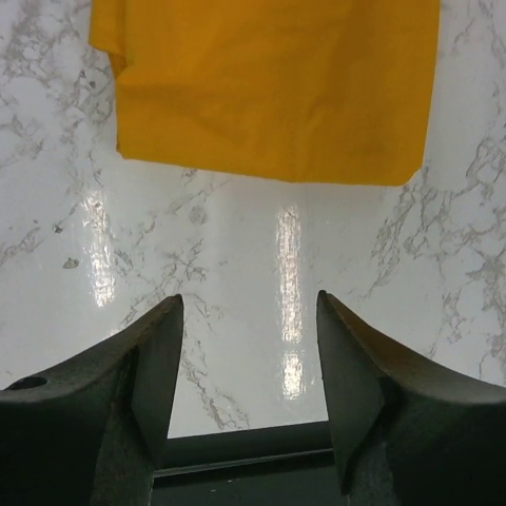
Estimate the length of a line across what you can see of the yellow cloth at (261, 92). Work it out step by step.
Physical span ~ 19.3 cm
Edge pixels: (116, 92), (430, 92)
Span in pixels = 430 - 116 = 314 px
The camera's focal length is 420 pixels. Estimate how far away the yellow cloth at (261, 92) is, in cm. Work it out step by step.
Distance = focal length * physical span / span in pixels = 420 * 19.3 / 314 = 25.8 cm
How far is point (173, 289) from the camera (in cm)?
29.5
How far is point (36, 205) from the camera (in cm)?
27.3
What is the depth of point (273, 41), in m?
0.255
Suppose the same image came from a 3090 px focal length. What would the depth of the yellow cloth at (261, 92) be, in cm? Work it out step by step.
Distance = focal length * physical span / span in pixels = 3090 * 19.3 / 314 = 189.9 cm
